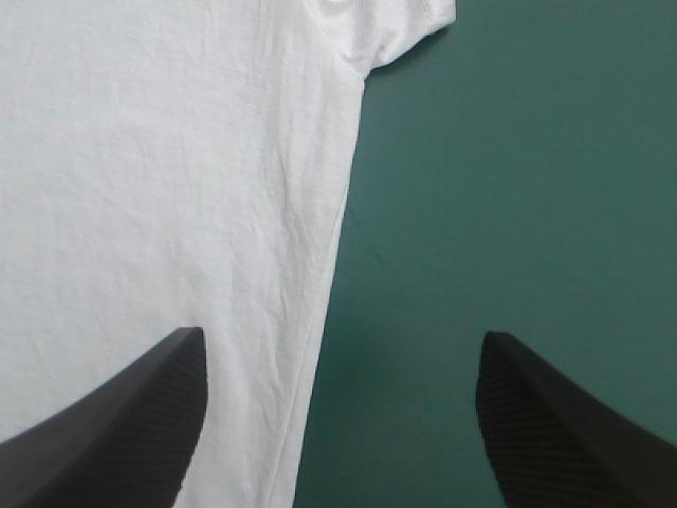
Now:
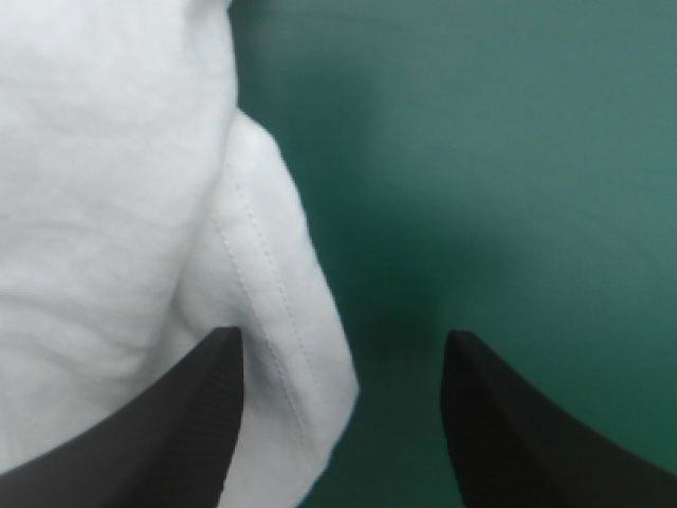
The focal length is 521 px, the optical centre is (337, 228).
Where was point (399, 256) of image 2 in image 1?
[413, 234]
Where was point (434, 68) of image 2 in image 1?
[428, 150]
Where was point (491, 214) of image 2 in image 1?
[457, 215]
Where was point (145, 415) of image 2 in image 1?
on the gripper
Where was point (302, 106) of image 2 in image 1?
[369, 162]
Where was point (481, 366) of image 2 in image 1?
on the gripper
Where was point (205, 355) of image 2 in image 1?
on the gripper
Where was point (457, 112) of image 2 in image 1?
[439, 169]
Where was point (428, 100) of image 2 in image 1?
[426, 163]
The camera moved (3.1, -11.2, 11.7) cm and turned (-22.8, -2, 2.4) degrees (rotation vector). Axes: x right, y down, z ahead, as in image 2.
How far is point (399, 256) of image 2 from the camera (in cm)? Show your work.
Match in image 1: (413, 234)
Lens distortion: small
Corrected for the turn = (413, 234) rotated by (22.8, 2, -2.4) degrees = (434, 11)
Shift in y = 11 - 256 = -245 px
Pixels from centre = 11 - 228 = -217 px
Depth = (focal length · move down - pixels from centre · move ahead) / shift = (521 · (-11.2) - (-217) · 11.7) / (-245) = (-5835.2 - (-2538.9)) / (-245) = -3296.3 / (-245) = 13.5 cm
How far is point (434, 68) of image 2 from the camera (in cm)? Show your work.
Match in image 1: (428, 150)
Lens distortion: small
Corrected for the turn = (428, 150) rotated by (22.8, 2, -2.4) degrees = (454, -96)
Shift in y = -96 - 68 = -164 px
Pixels from centre = -96 - 228 = -324 px
Depth = (focal length · move down - pixels from centre · move ahead) / shift = (521 · (-11.2) - (-324) · 11.7) / (-164) = (-5835.2 - (-3790.8)) / (-164) = -2044.4 / (-164) = 12.5 cm
